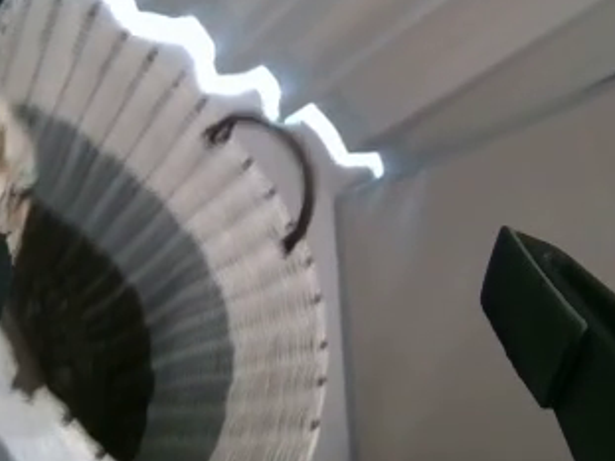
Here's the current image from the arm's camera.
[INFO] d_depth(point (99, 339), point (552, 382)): 69.1 cm.
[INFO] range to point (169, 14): 124.5 cm.
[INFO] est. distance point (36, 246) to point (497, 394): 83.1 cm.
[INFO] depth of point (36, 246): 81.8 cm.
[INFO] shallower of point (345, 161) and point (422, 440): Point (422, 440).
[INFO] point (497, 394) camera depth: 118.1 cm.
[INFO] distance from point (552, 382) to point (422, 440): 113.6 cm.
